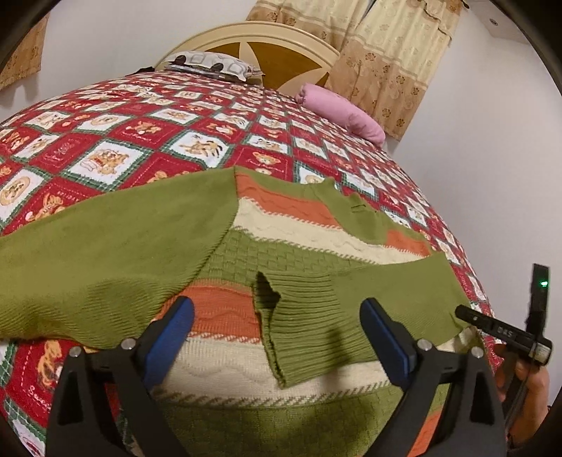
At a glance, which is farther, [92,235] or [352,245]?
[352,245]

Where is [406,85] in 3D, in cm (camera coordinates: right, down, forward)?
(103.7, -121.1, 112.0)

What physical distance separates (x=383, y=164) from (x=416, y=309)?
0.741 metres

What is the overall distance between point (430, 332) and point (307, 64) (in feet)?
5.476

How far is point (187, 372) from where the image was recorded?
0.265ft

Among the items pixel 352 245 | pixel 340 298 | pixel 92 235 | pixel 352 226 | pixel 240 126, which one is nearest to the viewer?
pixel 92 235

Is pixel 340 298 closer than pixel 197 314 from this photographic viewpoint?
No

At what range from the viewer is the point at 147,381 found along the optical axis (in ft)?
0.177

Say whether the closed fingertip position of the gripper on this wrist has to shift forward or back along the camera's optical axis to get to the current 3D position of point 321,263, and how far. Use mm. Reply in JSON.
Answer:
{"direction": "forward", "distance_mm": 48}

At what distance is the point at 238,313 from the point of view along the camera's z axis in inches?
4.57

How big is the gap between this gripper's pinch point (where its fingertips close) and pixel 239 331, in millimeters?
33

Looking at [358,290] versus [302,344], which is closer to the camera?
[302,344]

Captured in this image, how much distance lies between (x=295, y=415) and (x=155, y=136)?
0.330m

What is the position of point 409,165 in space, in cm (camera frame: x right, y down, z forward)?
(119.1, -65.7, 153.7)

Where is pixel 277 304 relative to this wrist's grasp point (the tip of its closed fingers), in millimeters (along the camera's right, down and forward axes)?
(2, 4, -7)

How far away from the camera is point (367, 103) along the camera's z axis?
50.23 inches

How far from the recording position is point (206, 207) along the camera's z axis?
0.173 m

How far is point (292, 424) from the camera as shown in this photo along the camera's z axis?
80 mm

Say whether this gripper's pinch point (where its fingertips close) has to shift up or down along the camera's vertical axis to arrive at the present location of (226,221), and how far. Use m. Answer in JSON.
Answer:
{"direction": "up", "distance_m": 0.049}

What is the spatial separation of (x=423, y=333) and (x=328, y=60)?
5.544 feet

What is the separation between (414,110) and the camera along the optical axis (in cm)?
126.3

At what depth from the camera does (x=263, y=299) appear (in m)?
0.129

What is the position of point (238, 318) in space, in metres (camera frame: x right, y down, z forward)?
(-0.020, 0.044, 0.114)

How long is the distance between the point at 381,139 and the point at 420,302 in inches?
46.29

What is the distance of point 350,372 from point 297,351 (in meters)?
0.040

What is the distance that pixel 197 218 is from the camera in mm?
161

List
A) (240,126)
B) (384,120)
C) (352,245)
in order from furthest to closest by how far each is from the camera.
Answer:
1. (384,120)
2. (240,126)
3. (352,245)
